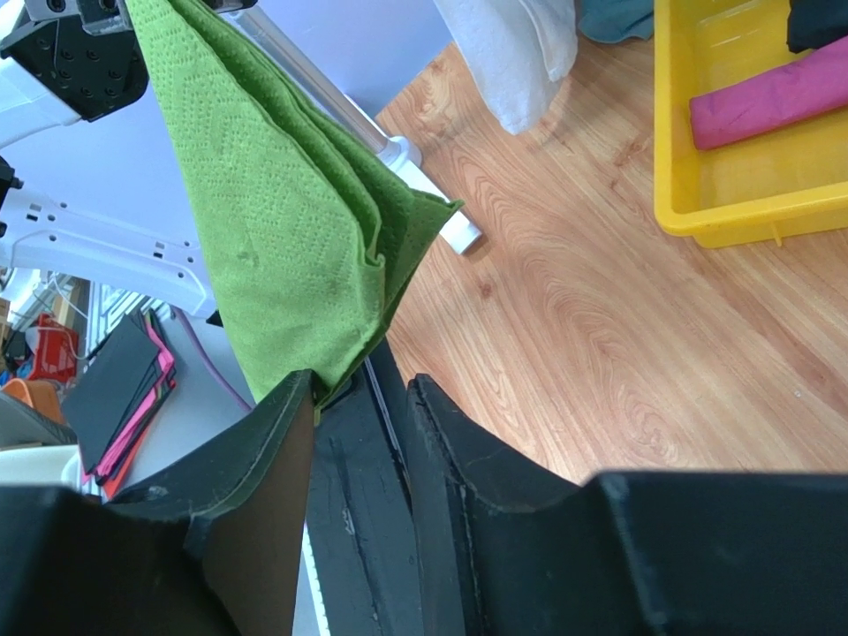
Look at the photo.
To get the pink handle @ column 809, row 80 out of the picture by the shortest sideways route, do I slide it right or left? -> Right.
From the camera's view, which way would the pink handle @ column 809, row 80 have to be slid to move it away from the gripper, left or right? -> Right.
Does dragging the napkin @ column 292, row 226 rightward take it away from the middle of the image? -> No.
